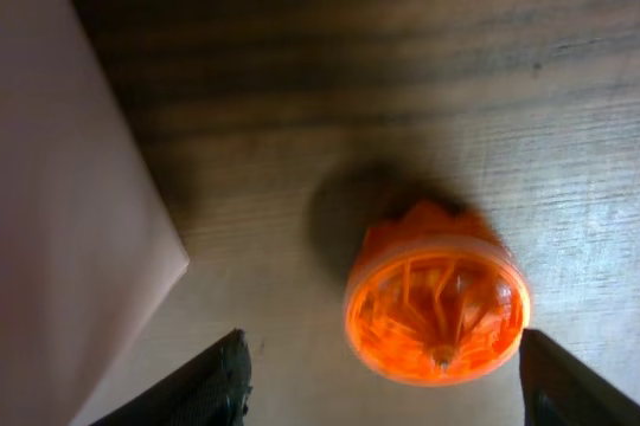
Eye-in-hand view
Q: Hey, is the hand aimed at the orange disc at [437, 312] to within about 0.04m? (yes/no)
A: yes
